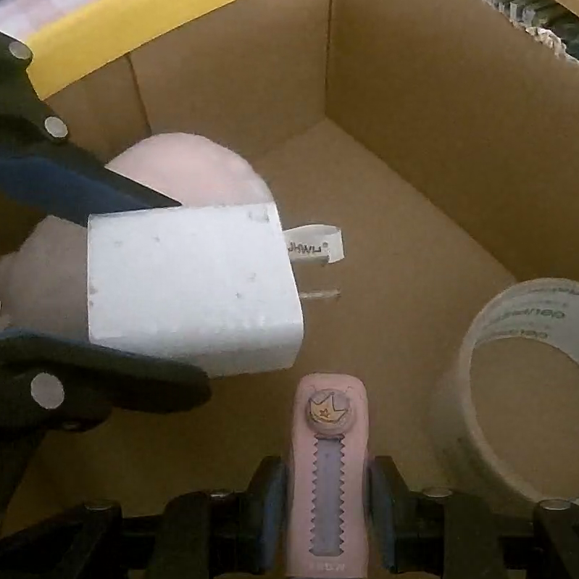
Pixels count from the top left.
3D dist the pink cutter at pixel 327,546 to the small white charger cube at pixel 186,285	6.8 centimetres.
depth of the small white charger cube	12.0 centimetres.
